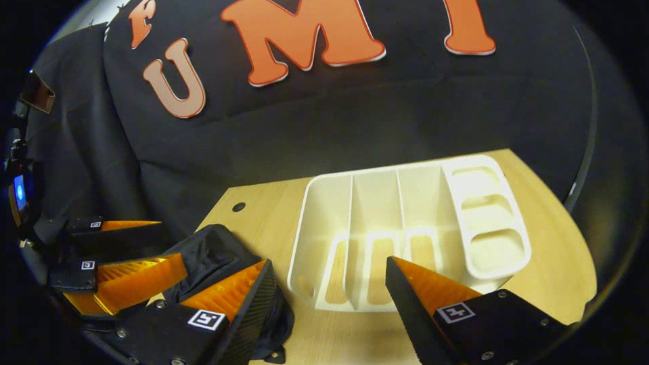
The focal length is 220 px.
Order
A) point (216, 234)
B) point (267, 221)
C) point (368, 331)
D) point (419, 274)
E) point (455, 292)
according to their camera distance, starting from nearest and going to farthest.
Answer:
point (455, 292) → point (419, 274) → point (368, 331) → point (216, 234) → point (267, 221)

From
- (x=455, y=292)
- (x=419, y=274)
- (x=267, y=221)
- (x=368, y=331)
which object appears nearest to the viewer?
(x=455, y=292)

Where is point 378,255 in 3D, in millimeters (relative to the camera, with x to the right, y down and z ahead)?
(108, 166, 401)

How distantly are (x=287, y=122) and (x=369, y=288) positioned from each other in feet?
1.69

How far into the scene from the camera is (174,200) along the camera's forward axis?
89.6 cm

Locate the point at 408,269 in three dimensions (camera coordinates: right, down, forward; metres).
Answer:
(0.052, 0.061, 0.117)

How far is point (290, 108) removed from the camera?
55.3cm

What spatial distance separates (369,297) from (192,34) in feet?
2.75

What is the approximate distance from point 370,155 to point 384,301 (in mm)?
466

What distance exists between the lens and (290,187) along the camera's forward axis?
73.2 cm

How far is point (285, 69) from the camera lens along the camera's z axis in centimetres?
45.8

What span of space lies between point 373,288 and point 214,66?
71.6 cm

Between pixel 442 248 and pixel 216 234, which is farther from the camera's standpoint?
pixel 216 234

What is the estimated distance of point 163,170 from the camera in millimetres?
822

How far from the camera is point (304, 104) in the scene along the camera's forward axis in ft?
1.76

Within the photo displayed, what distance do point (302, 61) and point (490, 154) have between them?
63.9 cm

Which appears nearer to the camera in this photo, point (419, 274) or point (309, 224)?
point (419, 274)

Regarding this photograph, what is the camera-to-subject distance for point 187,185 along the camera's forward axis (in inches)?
34.59

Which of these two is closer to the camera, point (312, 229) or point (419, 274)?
point (419, 274)

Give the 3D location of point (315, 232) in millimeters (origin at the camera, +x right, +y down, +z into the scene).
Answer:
(-17, 105, 390)

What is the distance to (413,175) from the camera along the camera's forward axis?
35.2cm

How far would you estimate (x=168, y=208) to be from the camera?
88.2 cm

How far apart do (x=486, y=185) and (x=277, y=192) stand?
62.0 cm
